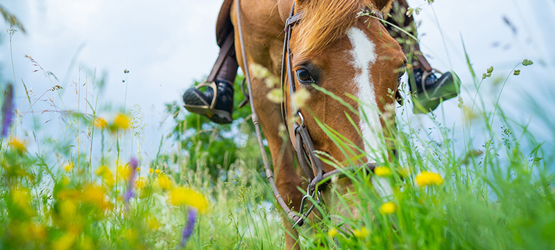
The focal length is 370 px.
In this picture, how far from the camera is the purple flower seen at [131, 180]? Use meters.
0.469
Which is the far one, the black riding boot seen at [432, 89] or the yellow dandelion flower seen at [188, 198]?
black riding boot
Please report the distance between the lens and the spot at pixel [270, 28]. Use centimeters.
95.5
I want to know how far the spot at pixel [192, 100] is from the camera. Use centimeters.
121.8
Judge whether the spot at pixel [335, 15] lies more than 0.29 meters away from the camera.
yes
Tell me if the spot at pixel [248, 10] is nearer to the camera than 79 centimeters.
no
